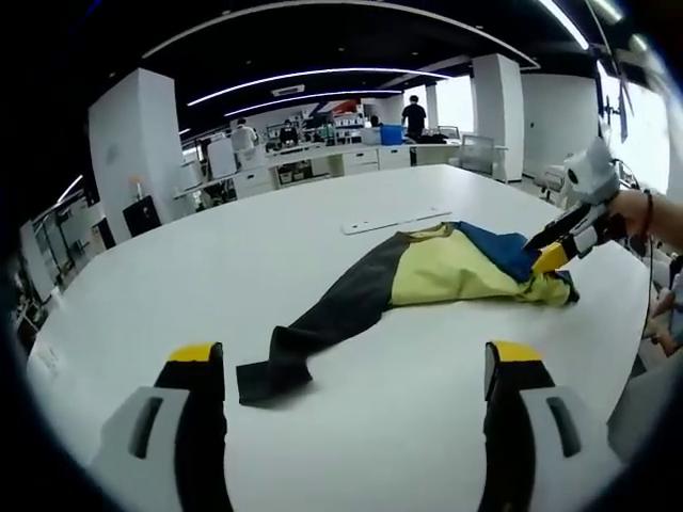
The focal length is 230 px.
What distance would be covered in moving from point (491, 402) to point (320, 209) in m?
0.678

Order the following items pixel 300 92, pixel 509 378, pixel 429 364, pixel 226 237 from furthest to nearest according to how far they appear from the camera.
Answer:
pixel 300 92, pixel 226 237, pixel 429 364, pixel 509 378

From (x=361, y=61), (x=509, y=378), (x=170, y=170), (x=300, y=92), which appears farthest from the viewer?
(x=300, y=92)

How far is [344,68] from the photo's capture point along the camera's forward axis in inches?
148.29

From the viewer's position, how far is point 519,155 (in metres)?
3.204

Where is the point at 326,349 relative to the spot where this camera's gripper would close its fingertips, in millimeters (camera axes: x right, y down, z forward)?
(-29, 68, 131)

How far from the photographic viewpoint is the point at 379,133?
2.448 meters

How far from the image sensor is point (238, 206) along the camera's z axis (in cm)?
89.3

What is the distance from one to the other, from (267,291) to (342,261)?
14.9 centimetres

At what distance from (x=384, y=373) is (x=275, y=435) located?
13.5 centimetres

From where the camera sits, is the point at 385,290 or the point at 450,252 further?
the point at 450,252

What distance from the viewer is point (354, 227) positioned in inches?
21.61

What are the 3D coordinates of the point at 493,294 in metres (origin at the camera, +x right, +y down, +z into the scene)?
(0.197, 0.060, 0.265)

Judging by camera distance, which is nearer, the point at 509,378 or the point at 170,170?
the point at 509,378

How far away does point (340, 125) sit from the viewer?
487.6 centimetres

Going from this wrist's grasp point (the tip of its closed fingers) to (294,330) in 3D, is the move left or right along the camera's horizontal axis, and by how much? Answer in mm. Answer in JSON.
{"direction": "left", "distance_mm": 62}

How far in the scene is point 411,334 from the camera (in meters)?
0.259

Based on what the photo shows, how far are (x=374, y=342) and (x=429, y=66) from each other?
20.085 feet

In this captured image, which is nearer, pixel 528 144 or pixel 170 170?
pixel 170 170

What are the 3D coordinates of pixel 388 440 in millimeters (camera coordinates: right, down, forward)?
(34, 172, 150)

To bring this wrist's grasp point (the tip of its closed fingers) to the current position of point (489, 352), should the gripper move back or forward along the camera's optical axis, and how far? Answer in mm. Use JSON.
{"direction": "back", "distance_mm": 36}

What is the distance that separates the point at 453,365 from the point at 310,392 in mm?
159

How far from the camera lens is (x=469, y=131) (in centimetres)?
408.7

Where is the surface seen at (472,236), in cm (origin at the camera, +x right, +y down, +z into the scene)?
(24.9, -3.2, 42.0)

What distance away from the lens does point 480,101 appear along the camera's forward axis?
318.0 cm

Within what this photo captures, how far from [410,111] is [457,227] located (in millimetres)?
3600

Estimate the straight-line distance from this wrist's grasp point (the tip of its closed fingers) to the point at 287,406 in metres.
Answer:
0.145
